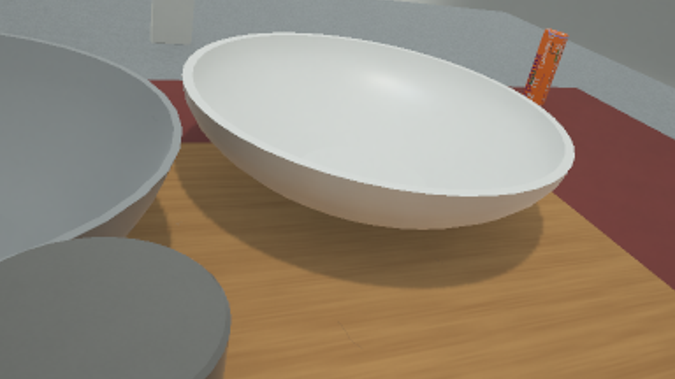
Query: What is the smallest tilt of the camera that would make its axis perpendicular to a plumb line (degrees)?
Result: 30°
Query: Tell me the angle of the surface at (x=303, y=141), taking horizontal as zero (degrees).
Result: 25°
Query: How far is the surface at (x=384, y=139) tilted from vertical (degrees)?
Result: 64°
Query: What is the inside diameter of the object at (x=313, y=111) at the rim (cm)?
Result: 20.2 centimetres
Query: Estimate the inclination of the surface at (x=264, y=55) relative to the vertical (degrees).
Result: 27°
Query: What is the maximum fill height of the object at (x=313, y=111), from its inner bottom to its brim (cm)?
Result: 5.4 centimetres
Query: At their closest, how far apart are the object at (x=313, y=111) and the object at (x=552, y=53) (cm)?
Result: 16.8 centimetres
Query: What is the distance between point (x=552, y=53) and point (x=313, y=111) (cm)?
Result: 26.3 centimetres
